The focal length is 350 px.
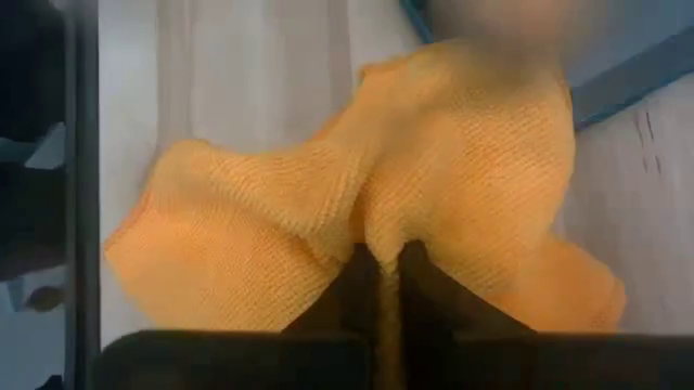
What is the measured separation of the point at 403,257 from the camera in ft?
0.30

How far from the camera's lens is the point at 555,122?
93 mm

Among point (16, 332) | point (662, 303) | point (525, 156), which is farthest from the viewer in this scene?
point (16, 332)

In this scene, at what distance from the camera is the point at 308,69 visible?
0.17 metres

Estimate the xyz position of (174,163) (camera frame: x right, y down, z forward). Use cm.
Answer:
(-5.5, -1.1, 10.8)

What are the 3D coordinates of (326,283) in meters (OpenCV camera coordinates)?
(-0.006, 0.024, 0.096)

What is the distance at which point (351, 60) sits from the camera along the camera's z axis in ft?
0.54

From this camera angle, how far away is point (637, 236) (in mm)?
142

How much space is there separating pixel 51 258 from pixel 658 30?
0.30 meters

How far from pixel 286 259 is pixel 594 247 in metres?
0.13

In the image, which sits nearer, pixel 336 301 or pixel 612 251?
pixel 336 301

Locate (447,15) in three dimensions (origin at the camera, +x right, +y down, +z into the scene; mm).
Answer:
(45, -84, 161)

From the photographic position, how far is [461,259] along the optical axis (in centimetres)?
9.5

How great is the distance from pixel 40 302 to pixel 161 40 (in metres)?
0.15

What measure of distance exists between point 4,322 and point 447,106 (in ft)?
0.78

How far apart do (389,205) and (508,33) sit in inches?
4.53

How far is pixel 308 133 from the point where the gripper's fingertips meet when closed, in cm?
8.0

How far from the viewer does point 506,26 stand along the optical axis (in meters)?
0.16

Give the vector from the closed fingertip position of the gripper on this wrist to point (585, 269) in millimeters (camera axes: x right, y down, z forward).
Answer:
(64, 4, 1)

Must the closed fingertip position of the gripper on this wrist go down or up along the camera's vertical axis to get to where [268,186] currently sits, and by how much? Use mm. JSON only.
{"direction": "up", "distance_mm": 21}

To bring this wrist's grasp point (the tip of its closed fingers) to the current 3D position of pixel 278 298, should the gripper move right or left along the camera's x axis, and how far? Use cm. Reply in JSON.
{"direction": "left", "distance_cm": 3.1}

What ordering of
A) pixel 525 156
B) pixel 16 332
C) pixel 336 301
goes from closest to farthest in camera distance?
pixel 336 301 → pixel 525 156 → pixel 16 332

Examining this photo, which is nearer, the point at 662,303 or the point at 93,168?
the point at 662,303

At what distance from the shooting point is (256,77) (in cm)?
17.1

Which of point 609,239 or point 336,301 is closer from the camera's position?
point 336,301

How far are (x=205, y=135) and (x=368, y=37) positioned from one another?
9.2 centimetres

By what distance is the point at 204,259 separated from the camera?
0.353 feet
